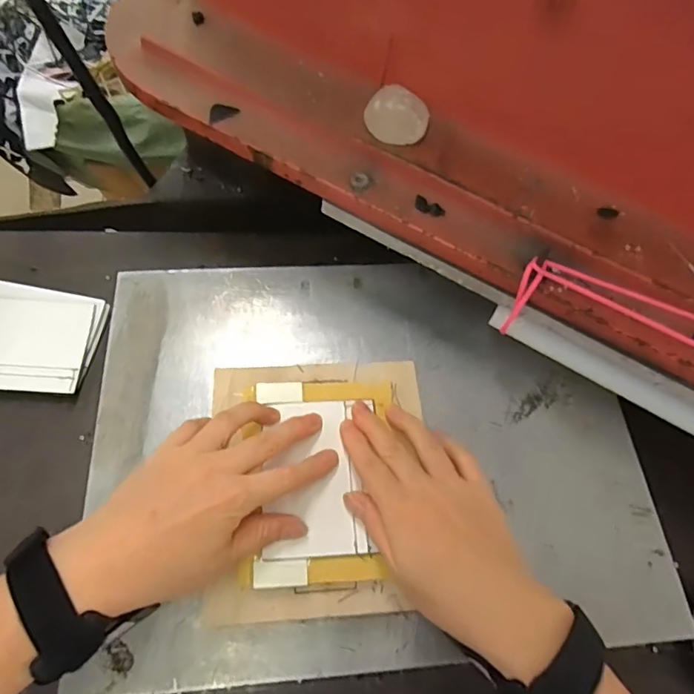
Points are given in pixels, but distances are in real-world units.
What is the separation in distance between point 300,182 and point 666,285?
27.8 centimetres

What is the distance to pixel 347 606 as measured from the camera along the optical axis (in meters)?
0.335

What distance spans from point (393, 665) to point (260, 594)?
99 millimetres

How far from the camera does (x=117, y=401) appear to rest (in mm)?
402

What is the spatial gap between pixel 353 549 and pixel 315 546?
0.082 feet

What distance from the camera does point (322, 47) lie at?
0.419m

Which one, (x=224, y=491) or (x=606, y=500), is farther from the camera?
(x=606, y=500)

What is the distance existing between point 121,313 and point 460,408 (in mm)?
298

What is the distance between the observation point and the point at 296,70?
1.404ft

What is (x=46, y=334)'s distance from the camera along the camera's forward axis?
447 millimetres

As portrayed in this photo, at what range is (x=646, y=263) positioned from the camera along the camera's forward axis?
362 millimetres

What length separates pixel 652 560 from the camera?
37.7 centimetres

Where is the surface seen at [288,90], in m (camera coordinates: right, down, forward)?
(-0.049, -0.213, 0.425)

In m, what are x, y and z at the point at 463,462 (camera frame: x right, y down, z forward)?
(0.079, 0.078, 0.348)

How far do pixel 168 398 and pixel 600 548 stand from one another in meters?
0.347

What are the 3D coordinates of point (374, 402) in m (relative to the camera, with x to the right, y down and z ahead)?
(0.021, 0.042, 0.389)

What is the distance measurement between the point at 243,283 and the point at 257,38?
207 millimetres

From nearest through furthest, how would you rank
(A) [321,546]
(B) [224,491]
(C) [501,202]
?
(B) [224,491]
(A) [321,546]
(C) [501,202]

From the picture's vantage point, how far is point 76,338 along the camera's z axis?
447 millimetres

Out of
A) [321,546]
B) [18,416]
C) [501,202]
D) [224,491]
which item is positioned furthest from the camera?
[18,416]

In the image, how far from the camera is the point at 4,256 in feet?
1.591

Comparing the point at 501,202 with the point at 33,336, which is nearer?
the point at 501,202
